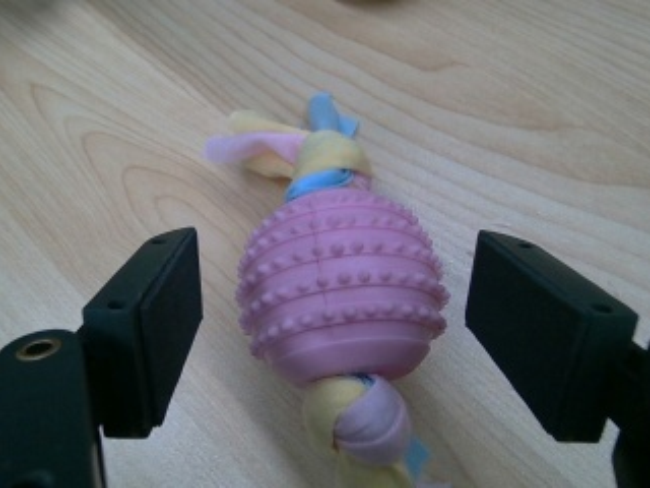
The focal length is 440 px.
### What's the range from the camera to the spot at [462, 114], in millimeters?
Its depth is about 182 millimeters.

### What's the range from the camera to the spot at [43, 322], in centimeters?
Its depth is about 15.8 centimeters.

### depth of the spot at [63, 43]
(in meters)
It's about 0.213 meters away.

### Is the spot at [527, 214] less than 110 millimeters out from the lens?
Nope

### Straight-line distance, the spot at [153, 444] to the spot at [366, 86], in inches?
6.3 inches

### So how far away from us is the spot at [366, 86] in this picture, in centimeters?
Close to 19.0 centimeters.

